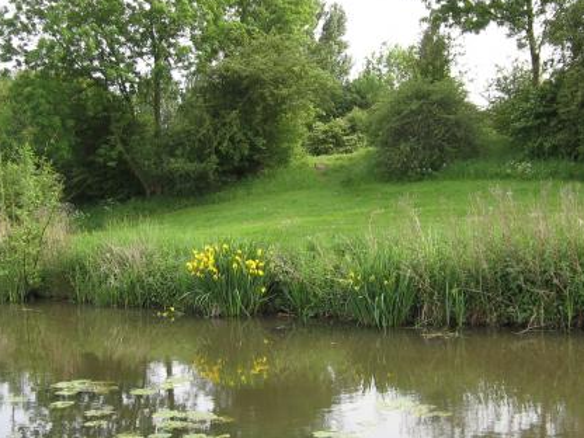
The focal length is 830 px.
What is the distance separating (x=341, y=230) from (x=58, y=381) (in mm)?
7854

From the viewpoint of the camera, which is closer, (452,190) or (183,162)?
(452,190)

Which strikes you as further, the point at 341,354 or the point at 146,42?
the point at 146,42

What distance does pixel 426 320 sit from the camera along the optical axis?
1213cm

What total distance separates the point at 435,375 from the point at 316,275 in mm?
3887

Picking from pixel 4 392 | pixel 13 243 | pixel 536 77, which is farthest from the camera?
pixel 536 77

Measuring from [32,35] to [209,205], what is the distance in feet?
31.6

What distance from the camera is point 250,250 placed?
14.0 metres

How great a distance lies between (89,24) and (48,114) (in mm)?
3799

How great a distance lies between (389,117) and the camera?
89.9 ft

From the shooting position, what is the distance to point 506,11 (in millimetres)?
30299

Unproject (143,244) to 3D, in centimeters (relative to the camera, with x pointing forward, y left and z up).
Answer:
(1559, 276, -48)

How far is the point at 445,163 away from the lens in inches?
1071

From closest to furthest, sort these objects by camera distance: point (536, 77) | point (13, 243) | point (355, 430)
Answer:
1. point (355, 430)
2. point (13, 243)
3. point (536, 77)

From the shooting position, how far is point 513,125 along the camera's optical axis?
1065 inches

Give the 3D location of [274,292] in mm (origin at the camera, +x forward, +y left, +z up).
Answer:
(13754, 288, -1219)

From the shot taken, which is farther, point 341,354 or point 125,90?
point 125,90

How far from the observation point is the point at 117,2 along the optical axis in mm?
30302

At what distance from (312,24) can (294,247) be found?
26211 millimetres

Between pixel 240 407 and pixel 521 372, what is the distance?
129 inches

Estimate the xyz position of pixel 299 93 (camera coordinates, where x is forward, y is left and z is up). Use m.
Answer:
(30.39, -0.29, 4.59)

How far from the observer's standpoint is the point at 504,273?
1185 centimetres

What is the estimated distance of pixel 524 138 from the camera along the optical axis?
27.4m
